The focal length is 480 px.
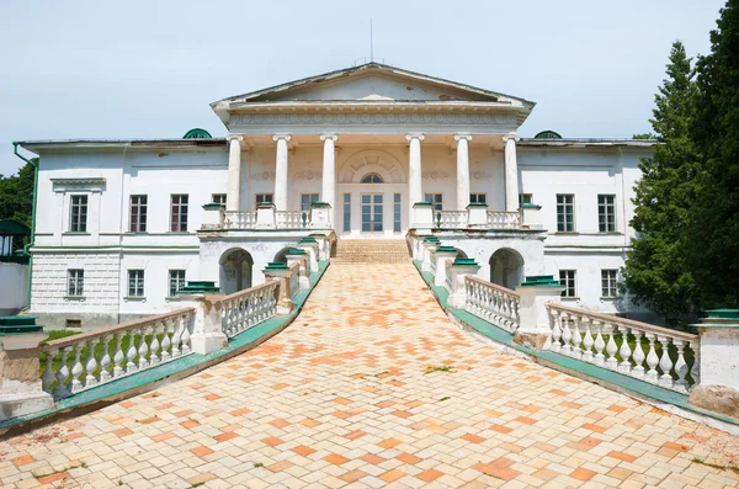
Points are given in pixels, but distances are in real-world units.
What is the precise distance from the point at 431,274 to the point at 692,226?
279 inches

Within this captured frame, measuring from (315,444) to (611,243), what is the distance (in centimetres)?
2321

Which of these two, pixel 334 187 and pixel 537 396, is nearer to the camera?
pixel 537 396

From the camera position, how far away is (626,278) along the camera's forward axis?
22219mm

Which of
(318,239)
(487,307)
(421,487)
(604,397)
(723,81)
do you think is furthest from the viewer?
(318,239)

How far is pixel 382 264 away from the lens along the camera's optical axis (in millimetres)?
17109

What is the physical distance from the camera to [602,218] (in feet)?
79.9

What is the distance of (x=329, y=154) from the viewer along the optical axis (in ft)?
72.9

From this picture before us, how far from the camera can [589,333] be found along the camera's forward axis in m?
6.52

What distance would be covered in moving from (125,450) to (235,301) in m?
4.39

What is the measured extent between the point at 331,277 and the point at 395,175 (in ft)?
37.3

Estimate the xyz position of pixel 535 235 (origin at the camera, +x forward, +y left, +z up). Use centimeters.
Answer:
(1936, -664, 35)

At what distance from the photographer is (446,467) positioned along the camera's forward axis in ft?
13.2

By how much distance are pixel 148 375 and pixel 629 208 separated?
23937 millimetres

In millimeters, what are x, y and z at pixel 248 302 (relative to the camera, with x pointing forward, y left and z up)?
(9305, 2339, -1116)

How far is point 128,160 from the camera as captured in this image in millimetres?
24641

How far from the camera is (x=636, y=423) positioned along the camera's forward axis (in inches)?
194

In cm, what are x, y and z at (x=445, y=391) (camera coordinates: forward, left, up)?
(591, -93, -179)

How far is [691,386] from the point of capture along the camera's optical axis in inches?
217

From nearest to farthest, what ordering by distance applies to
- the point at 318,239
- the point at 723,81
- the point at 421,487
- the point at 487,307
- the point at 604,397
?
the point at 421,487, the point at 604,397, the point at 487,307, the point at 723,81, the point at 318,239

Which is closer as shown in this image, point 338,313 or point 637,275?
point 338,313

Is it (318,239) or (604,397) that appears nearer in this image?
(604,397)

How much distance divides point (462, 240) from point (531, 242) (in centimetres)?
294
